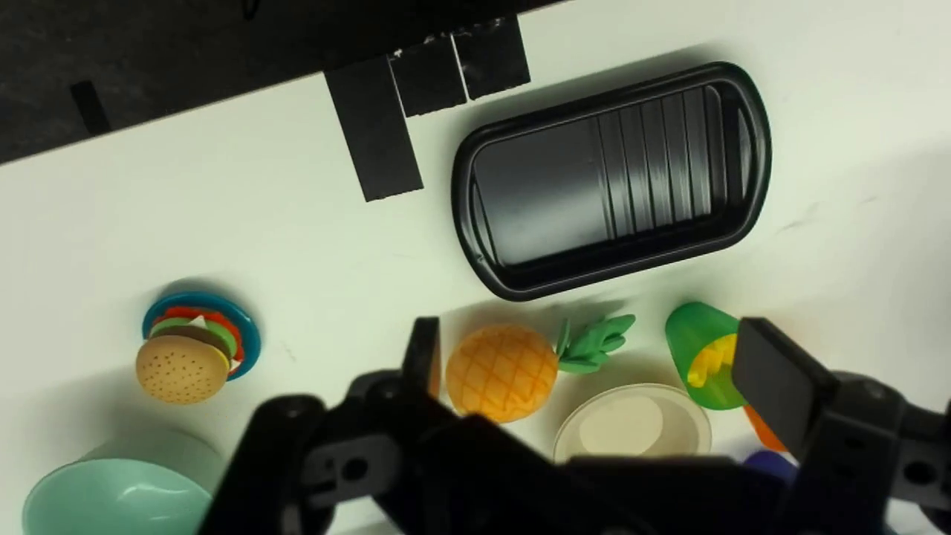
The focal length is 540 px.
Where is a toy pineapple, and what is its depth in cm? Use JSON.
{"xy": [503, 365], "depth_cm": 45.9}
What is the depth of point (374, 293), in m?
0.497
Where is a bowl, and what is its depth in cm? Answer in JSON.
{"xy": [642, 420], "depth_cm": 57.3}
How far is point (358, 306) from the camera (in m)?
0.501
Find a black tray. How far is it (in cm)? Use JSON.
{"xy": [609, 184], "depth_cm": 46.4}
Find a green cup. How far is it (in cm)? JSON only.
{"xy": [698, 324], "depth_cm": 48.3}
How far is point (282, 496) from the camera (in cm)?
8.6
